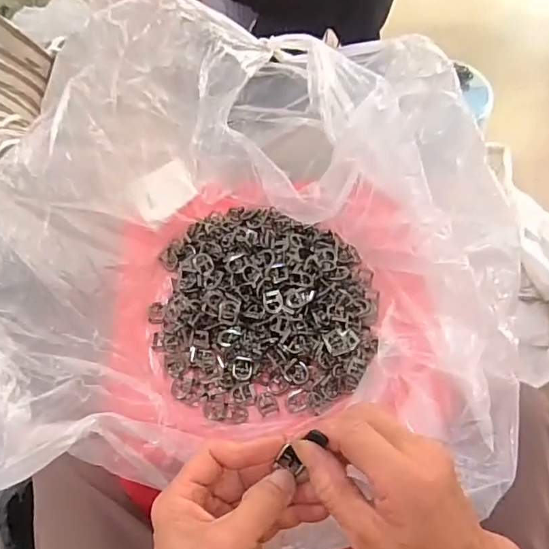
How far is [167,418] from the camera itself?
37.9cm

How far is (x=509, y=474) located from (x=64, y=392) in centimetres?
30.9

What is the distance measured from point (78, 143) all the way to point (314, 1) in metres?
0.758

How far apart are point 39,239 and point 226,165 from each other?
0.171 meters

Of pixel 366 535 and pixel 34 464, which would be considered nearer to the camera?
pixel 366 535

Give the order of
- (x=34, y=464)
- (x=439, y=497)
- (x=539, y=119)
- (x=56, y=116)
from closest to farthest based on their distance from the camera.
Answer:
(x=439, y=497), (x=34, y=464), (x=56, y=116), (x=539, y=119)

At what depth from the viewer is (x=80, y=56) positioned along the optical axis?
18.38 inches

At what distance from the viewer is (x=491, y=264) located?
0.397 meters

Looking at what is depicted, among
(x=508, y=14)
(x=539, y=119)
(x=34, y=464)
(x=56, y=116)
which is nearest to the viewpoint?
(x=34, y=464)

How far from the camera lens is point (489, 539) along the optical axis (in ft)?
0.780

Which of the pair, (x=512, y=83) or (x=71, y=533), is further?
(x=512, y=83)

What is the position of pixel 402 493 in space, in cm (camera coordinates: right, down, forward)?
(5.8, 10.0, 21.4)

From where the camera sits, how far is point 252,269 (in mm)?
458

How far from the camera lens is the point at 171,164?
1.660ft

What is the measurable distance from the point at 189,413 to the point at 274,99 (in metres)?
0.302

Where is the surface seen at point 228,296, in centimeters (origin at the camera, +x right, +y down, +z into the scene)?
(-4.1, 2.3, 44.7)

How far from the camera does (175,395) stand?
0.406 meters

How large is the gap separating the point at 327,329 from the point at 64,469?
29.2 centimetres

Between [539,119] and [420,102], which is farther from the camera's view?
[539,119]

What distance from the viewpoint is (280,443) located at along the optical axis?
27.5cm

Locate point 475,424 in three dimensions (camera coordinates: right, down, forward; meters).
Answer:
(0.146, 0.111, 0.353)

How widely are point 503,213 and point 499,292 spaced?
60 mm

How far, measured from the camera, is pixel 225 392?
40.7cm
